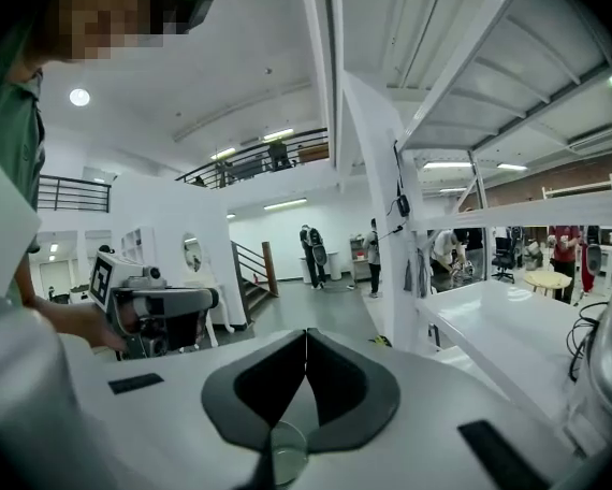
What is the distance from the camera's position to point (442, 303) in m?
0.635

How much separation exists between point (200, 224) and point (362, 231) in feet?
12.763

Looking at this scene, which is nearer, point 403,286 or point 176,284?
point 403,286

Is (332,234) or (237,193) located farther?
(332,234)

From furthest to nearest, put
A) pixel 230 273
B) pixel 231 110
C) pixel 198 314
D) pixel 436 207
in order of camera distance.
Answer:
1. pixel 436 207
2. pixel 231 110
3. pixel 230 273
4. pixel 198 314

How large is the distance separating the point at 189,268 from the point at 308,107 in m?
6.275

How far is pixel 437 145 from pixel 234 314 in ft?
9.078

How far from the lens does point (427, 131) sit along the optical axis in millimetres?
548

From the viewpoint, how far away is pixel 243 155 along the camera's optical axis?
12.566 ft

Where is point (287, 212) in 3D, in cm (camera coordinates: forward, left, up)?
(468.7, 55.0, 96.0)

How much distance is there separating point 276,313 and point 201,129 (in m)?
6.669

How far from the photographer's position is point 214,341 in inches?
67.46

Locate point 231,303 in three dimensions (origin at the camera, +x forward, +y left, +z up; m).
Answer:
(2.132, 1.076, -0.837)

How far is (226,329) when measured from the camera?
7.048 ft

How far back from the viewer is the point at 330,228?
4545mm

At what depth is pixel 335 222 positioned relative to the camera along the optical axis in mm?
4519

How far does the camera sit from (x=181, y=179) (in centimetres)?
407.5

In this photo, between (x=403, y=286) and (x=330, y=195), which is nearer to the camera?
(x=403, y=286)

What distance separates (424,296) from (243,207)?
199.85 inches

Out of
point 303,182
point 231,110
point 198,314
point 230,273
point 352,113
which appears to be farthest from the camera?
point 231,110

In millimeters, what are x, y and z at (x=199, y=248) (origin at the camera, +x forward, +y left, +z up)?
(2154, 1581, -46)

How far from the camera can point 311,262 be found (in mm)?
3664

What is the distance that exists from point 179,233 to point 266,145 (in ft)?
9.469
